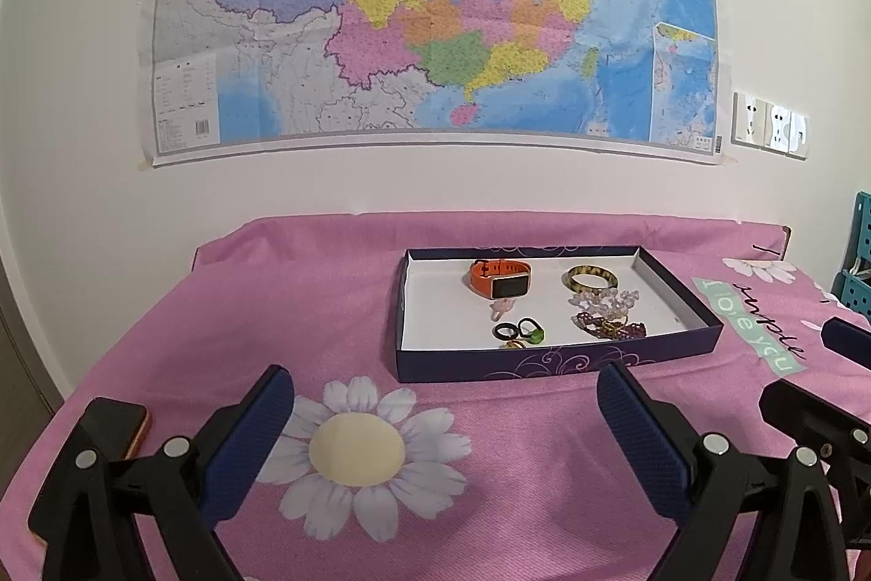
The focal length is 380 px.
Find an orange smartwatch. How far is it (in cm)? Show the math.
Location: (497, 279)
Edge pixels: (469, 279), (530, 279)
Apparent span = 530 - 469 = 61 px
Actual span ~ 6.3 cm
Depth = focal length * actual span / apparent span = 380 * 6.3 / 61 = 39.2 cm
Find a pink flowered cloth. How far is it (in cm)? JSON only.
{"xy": [514, 534], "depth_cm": 16.2}
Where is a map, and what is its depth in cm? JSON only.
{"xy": [330, 2], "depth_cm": 40.0}
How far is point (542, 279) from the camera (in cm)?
42.1
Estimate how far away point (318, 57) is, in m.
0.431
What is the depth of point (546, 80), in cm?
45.0
